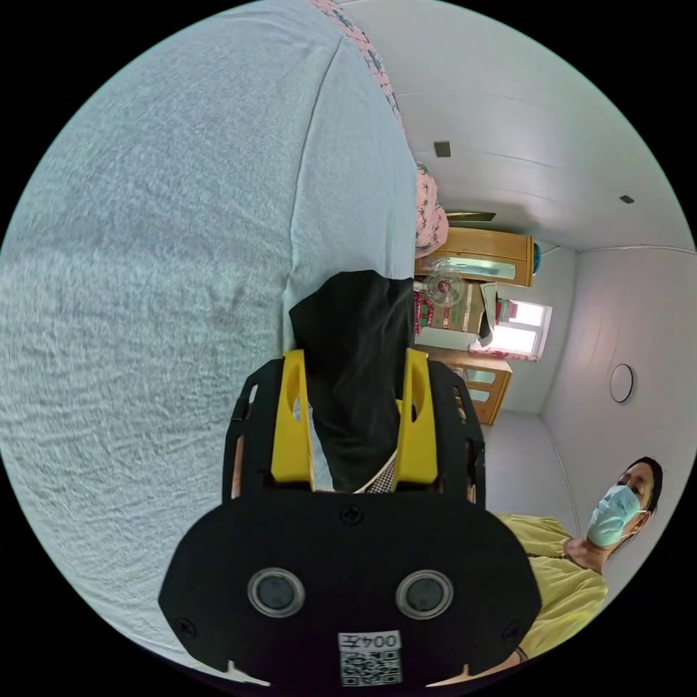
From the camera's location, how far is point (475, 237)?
6.925ft

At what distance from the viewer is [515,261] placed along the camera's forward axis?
1.95 m

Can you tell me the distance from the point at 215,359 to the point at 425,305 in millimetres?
2744

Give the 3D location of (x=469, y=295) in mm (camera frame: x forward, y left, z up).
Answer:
(2315, -1495, 769)

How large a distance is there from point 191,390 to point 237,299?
0.243 feet

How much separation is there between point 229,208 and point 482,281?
2983 mm

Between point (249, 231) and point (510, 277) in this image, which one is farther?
point (510, 277)

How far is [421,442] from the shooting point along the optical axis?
7.1cm

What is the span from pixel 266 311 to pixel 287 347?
0.130ft

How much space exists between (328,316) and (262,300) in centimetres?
6.4

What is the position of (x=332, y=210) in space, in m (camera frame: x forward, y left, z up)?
(0.216, 0.024, 0.181)

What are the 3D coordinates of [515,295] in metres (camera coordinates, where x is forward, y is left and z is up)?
(2.500, -2.510, 0.928)

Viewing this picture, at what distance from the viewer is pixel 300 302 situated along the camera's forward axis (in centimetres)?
19.0

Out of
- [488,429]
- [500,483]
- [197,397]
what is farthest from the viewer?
[488,429]

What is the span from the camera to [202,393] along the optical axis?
0.402 feet

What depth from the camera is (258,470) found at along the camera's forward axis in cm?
6.2

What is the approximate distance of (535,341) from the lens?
2.62 m

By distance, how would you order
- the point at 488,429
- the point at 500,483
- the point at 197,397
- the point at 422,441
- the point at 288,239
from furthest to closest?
the point at 488,429 → the point at 500,483 → the point at 288,239 → the point at 197,397 → the point at 422,441

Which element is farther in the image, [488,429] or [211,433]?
[488,429]

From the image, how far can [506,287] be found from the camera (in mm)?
2480

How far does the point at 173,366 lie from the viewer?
0.10 m

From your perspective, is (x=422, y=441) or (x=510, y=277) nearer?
(x=422, y=441)

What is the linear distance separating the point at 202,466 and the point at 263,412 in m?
0.11
